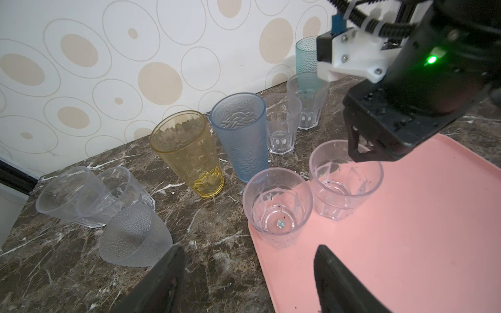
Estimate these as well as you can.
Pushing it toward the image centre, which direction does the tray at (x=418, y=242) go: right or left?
Left
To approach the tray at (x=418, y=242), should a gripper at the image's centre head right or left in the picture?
Right
